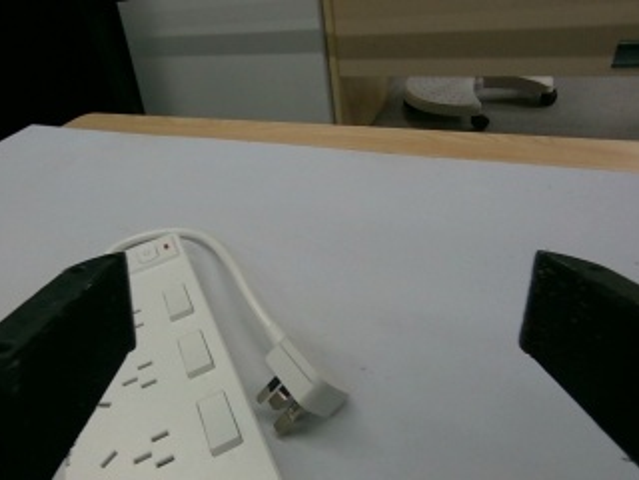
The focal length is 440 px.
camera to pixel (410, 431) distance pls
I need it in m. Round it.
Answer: 0.21 m
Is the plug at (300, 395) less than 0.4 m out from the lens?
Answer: Yep
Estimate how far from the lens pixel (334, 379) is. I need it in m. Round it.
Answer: 0.23 m
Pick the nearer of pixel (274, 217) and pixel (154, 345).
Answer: Pixel (154, 345)
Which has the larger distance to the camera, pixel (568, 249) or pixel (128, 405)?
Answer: Pixel (568, 249)
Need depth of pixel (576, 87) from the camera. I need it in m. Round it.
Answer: 1.87 m
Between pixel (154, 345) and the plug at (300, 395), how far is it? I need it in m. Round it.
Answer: 0.09 m
